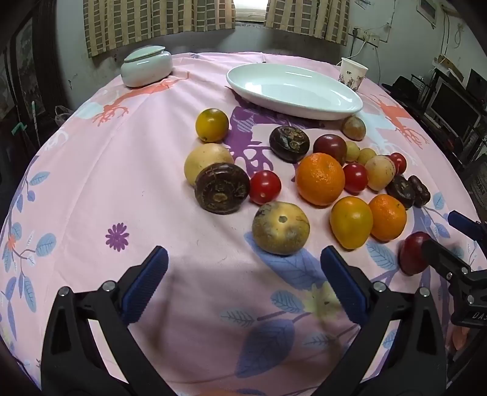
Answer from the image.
Input: If the photo were flipped upside down, which of the paper cup or the yellow-brown round fruit at <279, 224> would end up nearer the top edge?
A) the yellow-brown round fruit
B) the paper cup
Output: A
Input: A lid slides in horizontally and hides the white jar only after hiding the paper cup. From which side of the image does it enter: right or left?
A) right
B) left
Output: A
Input: From the camera's view, would pushing the paper cup on its right side make it slide toward the white jar?
A) no
B) yes
Output: B
Input: With y pointing up, when moving the mouse from the yellow-brown round fruit at <279, 224> to the paper cup, is the vertical offset positive or negative?
A) positive
B) negative
Output: A
Input: For a time-of-flight sensor at the lens, would the yellow-brown round fruit at <279, 224> or the paper cup return its echo earlier? Choose the paper cup or the yellow-brown round fruit at <279, 224>.
A) the yellow-brown round fruit
B) the paper cup
Output: A
